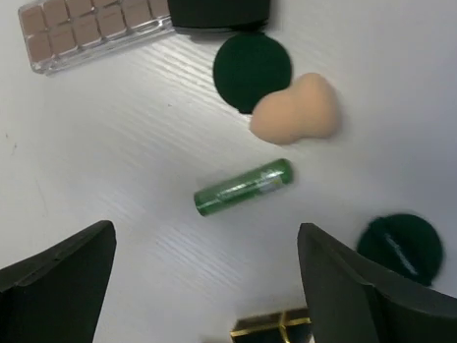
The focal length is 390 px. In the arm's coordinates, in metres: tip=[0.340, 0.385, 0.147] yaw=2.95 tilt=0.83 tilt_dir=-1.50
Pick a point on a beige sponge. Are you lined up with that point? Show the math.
Beige sponge: at (300, 112)
Spot straight below the gripper: (258, 196)
Error right in the picture ≈ 0.027 m
Error up in the picture ≈ 0.053 m
Picture right, in the arm's axes = (cos(yaw), sin(yaw)) = (cos(2.95), sin(2.95)) = (-0.982, 0.190)
Picture up, in the arm's axes = (-sin(yaw), cos(yaw)) = (-0.190, -0.982)
Move = error right × picture right + error up × picture up = 0.027 × (-0.982, 0.190) + 0.053 × (-0.190, -0.982) = (-0.037, -0.047) m
New position = tip + move = (0.340, 0.385) + (-0.037, -0.047) = (0.303, 0.338) m
Distance to move = √((-0.037)² + (-0.047)²) = 0.060 m
Lined up (within 0.02 m)? 0.060 ≥ 0.02, so no
